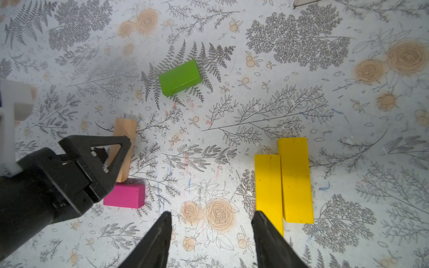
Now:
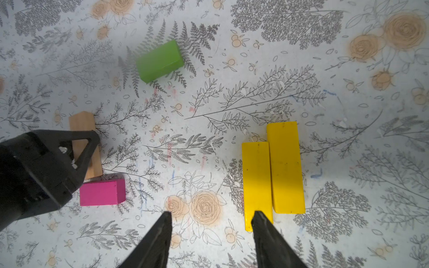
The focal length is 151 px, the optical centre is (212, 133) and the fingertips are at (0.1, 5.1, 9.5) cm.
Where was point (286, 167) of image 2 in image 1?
[296, 179]
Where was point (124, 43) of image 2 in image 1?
[147, 59]
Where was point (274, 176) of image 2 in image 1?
[285, 187]
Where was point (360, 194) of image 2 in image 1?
[366, 207]
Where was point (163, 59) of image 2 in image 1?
[184, 76]
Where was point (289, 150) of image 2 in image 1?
[298, 163]
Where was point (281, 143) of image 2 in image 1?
[291, 157]
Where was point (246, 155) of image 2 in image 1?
[258, 166]
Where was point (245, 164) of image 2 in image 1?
[257, 175]
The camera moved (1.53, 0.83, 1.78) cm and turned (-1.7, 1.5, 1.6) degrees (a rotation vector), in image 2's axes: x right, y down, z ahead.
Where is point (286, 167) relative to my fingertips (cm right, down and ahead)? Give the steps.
Same point in image 1: (296, 179)
Lens distortion: small
Without the rotation = (296, 179) rotated by (1.7, -1.5, -1.6) degrees = (291, 171)
Parallax in x = 291 − 286 = 5 px, too small to triangulate
Depth ≈ 16.1 cm
Right of the camera ≈ 7.9 cm
Down from the camera ≈ 3.4 cm
From the fingertips = (right, down, depth) − fingertips = (7.9, 3.4, 16.1) − (0.1, 5.1, 9.5) = (7.8, -1.7, 6.6) cm
Would closing now pinch that exact spot? no
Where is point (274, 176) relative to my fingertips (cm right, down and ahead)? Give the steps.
Same point in image 1: (285, 187)
Lens distortion: small
Without the rotation = (285, 187) rotated by (1.7, -1.5, -1.6) degrees = (281, 179)
Parallax in x = 281 − 274 = 7 px, too small to triangulate
Depth ≈ 16.2 cm
Right of the camera ≈ 6.7 cm
Down from the camera ≈ 4.3 cm
From the fingertips = (right, down, depth) − fingertips = (6.7, 4.3, 16.2) − (0.1, 5.1, 9.5) = (6.6, -0.8, 6.7) cm
Would closing now pinch that exact spot? no
